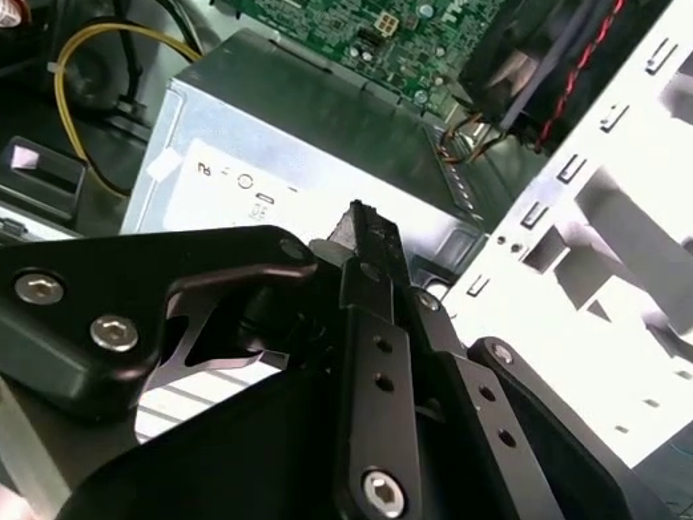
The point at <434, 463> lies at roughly 8 cm from the camera.
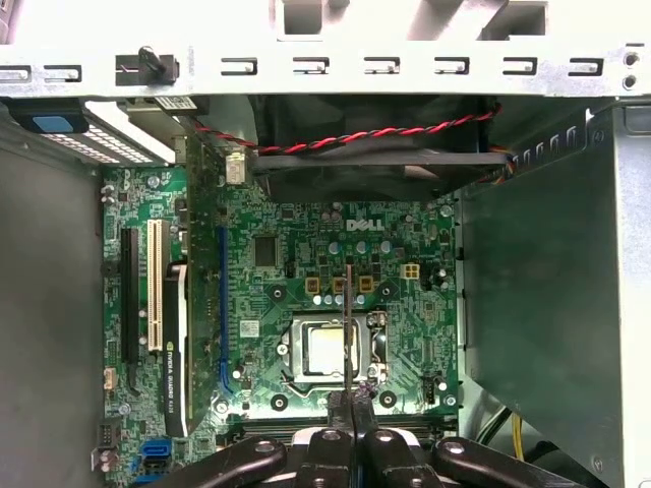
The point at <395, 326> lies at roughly 28 cm from the camera.
